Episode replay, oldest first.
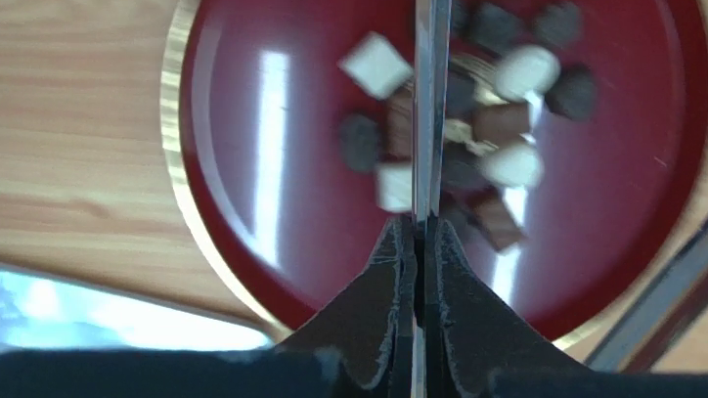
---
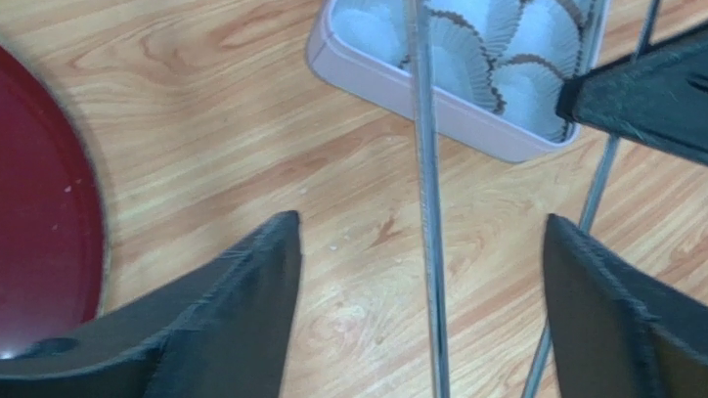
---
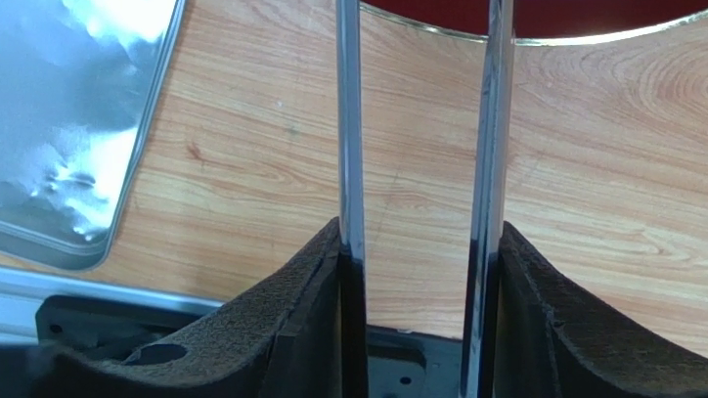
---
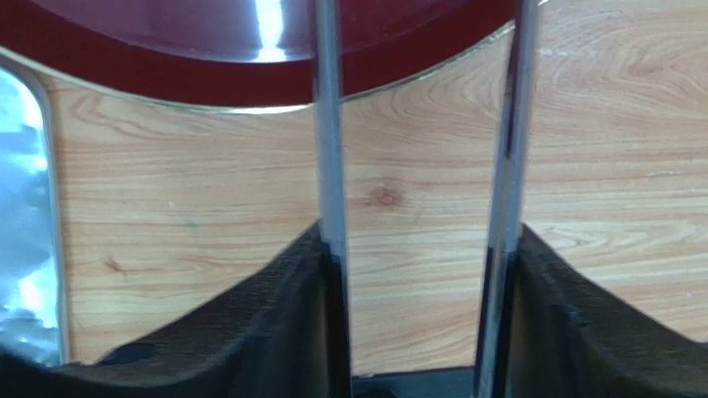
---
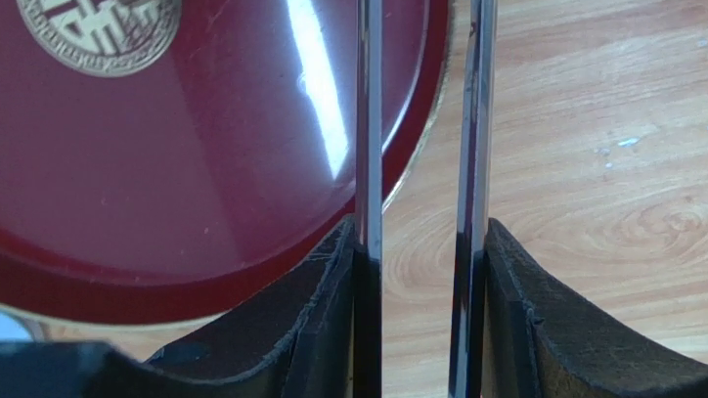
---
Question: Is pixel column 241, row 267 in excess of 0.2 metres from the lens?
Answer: Yes

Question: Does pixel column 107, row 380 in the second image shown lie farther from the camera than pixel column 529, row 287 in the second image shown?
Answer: No

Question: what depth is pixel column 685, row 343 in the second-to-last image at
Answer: 0.078 metres

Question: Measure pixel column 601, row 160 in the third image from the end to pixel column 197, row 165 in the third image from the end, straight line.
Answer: 0.180 metres

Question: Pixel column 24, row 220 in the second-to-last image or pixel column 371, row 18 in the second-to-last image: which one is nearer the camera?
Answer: Pixel column 371, row 18 in the second-to-last image

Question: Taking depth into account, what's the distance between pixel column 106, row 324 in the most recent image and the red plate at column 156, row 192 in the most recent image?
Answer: 0.066 metres

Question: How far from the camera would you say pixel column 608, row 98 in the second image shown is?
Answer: 0.194 metres

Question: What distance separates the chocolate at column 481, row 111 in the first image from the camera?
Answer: 0.342 metres

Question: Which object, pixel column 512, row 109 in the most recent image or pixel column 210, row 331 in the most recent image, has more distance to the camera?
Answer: Pixel column 512, row 109 in the most recent image

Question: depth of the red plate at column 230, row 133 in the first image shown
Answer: 0.355 metres

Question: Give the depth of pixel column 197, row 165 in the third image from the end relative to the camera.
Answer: 0.292 metres

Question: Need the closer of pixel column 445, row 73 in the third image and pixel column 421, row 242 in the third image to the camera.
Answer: Pixel column 445, row 73 in the third image

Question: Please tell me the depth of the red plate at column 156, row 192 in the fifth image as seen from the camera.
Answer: 0.313 metres

